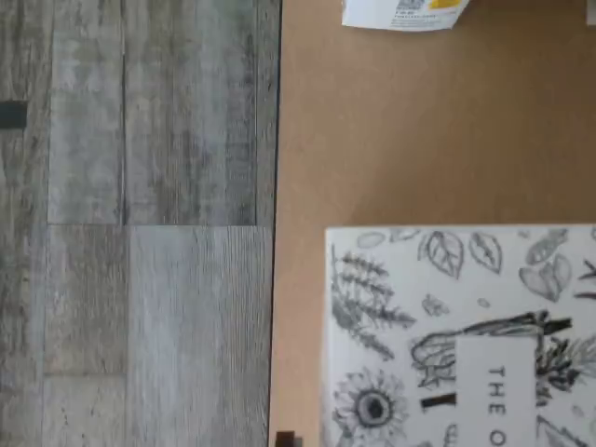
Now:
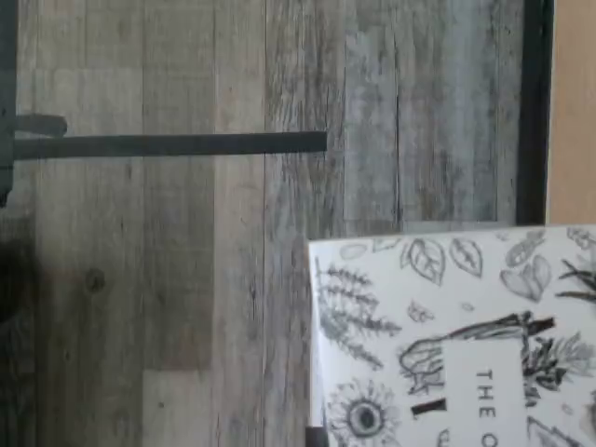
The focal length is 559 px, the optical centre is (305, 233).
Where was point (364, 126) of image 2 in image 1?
[78, 94]
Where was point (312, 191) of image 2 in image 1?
[6, 183]
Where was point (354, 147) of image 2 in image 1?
[64, 123]
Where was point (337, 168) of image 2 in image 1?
[40, 150]
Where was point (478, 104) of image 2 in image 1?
[231, 69]
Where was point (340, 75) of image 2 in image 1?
[47, 27]
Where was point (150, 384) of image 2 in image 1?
out of view
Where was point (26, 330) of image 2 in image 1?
out of view
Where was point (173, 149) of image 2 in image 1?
out of view
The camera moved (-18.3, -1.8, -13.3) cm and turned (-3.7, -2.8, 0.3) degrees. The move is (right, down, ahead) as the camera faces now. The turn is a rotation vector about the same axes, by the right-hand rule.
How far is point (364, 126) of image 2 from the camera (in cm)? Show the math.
In image 1: (78, 94)
Lens distortion: small
Corrected for the turn = (78, 94) rotated by (3.7, 2.8, -0.3) degrees = (105, 59)
Disparity in x = 105 - 364 = -259 px
Pixels from centre = 105 - 305 = -200 px
Depth = (focal length × move right - pixels from centre × move ahead) / disparity = (559 × (-18.3) - (-200) × (-13.3)) / (-259) = (-10229.7 - 2660) / (-259) = -12889.7 / (-259) = 49.8 cm
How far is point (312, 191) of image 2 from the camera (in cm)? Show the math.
In image 1: (6, 183)
Lens distortion: small
Corrected for the turn = (6, 183) rotated by (3.7, 2.8, -0.3) degrees = (38, 149)
Disparity in x = 38 - 312 = -274 px
Pixels from centre = 38 - 305 = -267 px
Depth = (focal length × move right - pixels from centre × move ahead) / disparity = (559 × (-18.3) - (-267) × (-13.3)) / (-274) = (-10229.7 - 3551.1) / (-274) = -13780.8 / (-274) = 50.3 cm
